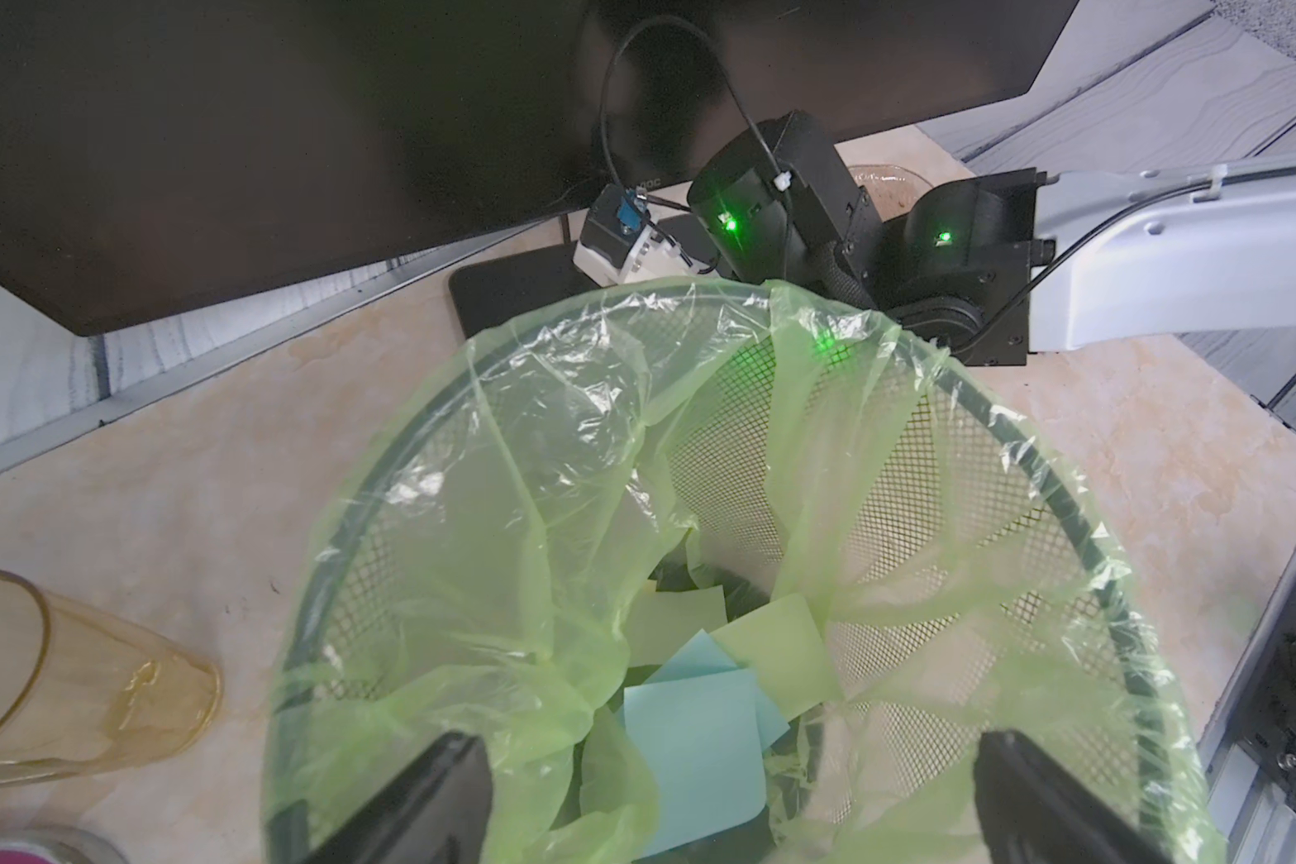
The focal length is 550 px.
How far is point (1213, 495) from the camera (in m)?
0.52
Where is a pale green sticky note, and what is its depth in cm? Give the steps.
Location: (770, 641)
Opposite edges: (755, 610), (799, 714)
Span in pixels = sqrt((799 - 755)^2 + (714 - 610)^2) = 113 px
True span ≈ 6.4 cm
Depth = focal length * true span / span in pixels = 550 * 6.4 / 113 = 31.2 cm
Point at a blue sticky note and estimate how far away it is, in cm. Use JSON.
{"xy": [688, 720], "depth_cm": 29.0}
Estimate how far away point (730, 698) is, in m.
0.30
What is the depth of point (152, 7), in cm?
18.4
